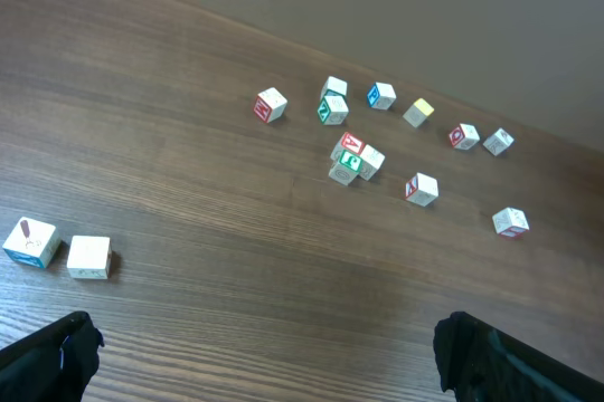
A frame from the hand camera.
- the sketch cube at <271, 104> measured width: 3.9 centimetres
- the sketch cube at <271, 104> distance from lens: 47.3 centimetres
